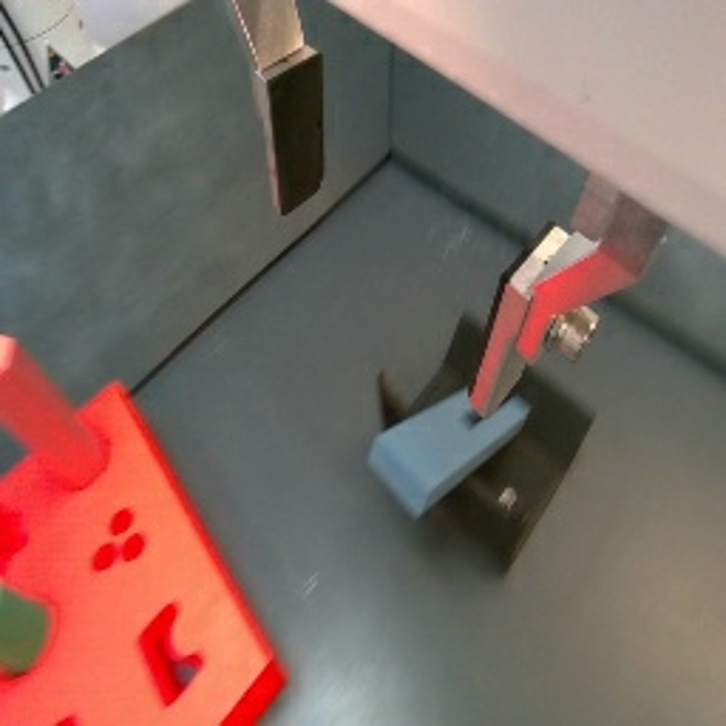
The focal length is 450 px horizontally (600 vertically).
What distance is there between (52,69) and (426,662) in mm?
617

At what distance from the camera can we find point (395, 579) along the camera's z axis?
325 mm

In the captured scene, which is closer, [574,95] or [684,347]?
[574,95]

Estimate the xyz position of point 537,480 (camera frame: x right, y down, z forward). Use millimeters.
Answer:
(140, 66, 338)

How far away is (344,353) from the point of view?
42.6 centimetres

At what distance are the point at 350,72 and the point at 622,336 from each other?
0.36 m

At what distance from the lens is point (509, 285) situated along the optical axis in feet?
0.34

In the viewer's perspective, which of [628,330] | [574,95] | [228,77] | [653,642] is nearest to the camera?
[574,95]

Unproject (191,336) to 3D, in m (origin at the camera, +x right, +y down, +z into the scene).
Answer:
(-0.167, -0.023, 0.454)

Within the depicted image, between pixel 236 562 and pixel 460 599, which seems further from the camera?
pixel 236 562

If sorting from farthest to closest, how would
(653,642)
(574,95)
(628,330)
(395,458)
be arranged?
(628,330) > (653,642) > (395,458) > (574,95)

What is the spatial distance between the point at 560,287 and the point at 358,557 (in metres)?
0.27

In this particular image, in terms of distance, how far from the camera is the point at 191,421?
16.19 inches

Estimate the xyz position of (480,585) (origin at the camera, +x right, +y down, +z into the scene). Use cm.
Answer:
(9.0, 11.8, 31.6)

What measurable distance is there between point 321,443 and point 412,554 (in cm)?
10.5

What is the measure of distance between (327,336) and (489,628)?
239mm

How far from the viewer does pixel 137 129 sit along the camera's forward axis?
0.43 m

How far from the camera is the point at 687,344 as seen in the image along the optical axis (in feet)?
1.24

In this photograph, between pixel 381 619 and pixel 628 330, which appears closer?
pixel 381 619

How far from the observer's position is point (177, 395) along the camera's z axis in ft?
1.40

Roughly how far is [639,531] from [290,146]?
32.4 centimetres

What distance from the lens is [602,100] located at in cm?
6.3

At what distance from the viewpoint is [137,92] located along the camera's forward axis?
0.42 m
